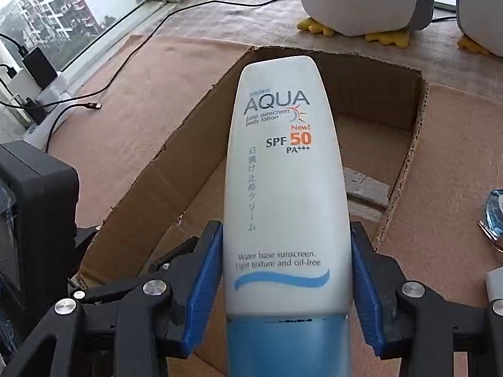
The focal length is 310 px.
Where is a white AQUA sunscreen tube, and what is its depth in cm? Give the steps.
Position in the image: (285, 229)
Endpoints: (224, 230), (349, 226)
Size in the image = sqrt((349 - 224)^2 + (230 - 226)^2) = 125 px
Actual size ≈ 4.3 cm
Distance = focal length * actual size / size in the image = 310 * 4.3 / 125 = 10.7 cm
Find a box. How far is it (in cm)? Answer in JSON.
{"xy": [170, 199], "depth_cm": 24.8}
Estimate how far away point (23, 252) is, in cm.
8.1
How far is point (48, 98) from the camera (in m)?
0.394
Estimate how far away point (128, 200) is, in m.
0.212
